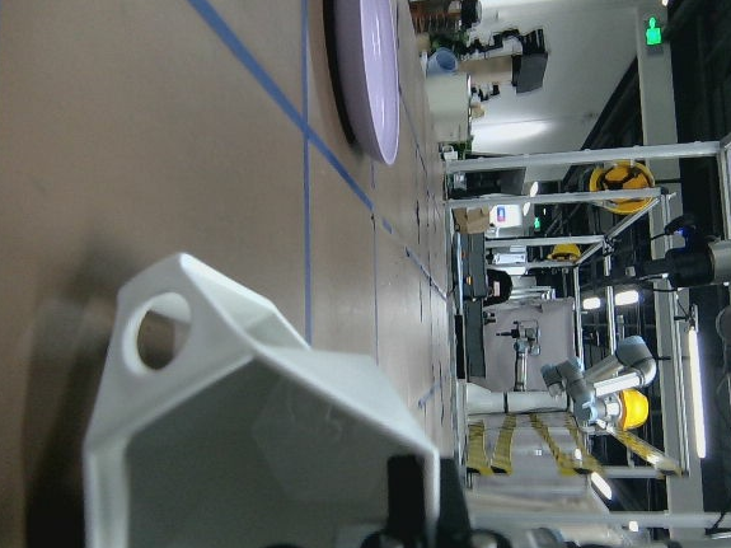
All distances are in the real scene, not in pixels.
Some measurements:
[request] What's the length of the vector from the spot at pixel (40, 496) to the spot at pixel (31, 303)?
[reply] 44 millimetres
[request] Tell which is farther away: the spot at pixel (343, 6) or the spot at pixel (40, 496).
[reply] The spot at pixel (343, 6)
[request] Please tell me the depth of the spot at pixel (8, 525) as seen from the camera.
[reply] 125 millimetres
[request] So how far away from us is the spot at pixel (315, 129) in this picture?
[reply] 387 millimetres
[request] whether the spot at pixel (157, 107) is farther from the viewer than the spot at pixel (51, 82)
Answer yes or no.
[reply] Yes
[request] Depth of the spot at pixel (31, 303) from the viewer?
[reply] 134 millimetres
